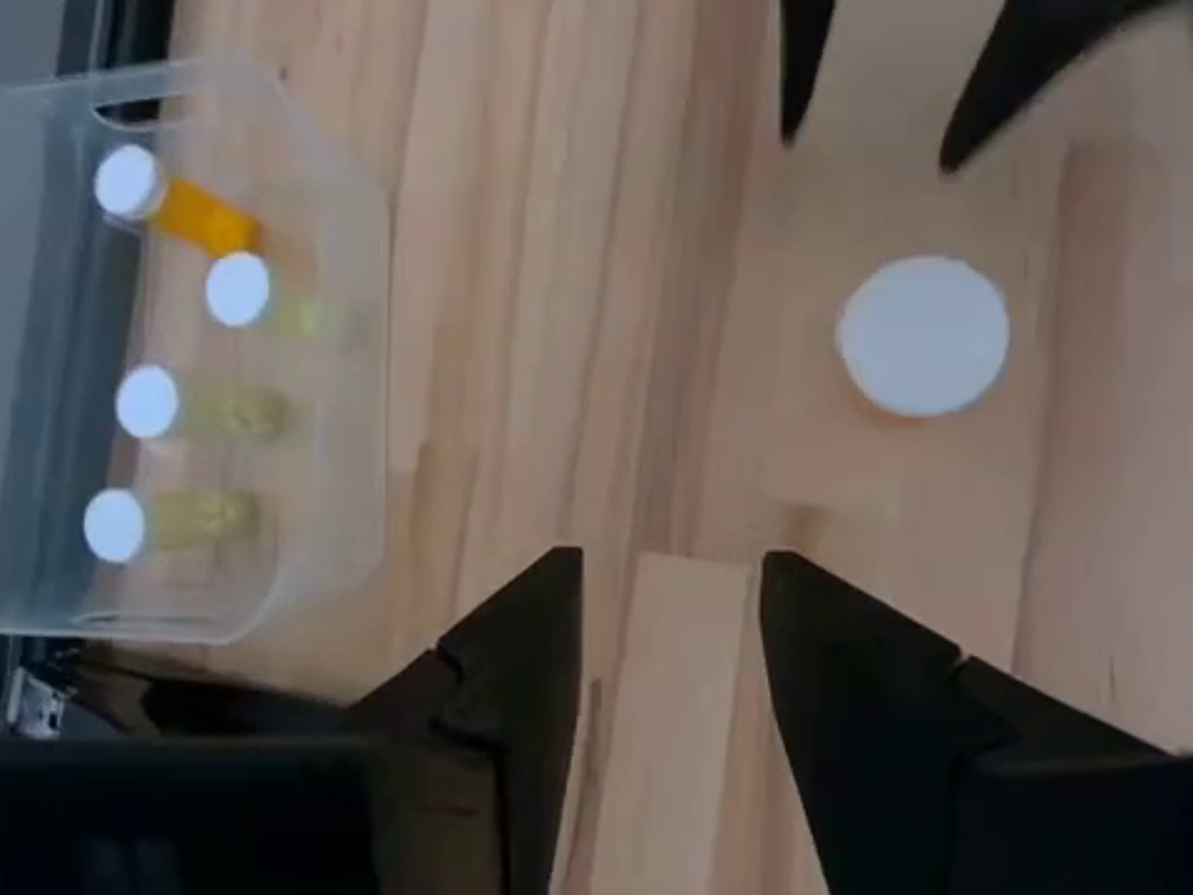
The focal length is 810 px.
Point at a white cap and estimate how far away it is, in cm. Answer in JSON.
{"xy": [923, 324], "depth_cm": 22.3}
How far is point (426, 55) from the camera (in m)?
0.333
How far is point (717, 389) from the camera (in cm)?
30.1
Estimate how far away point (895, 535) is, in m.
0.284
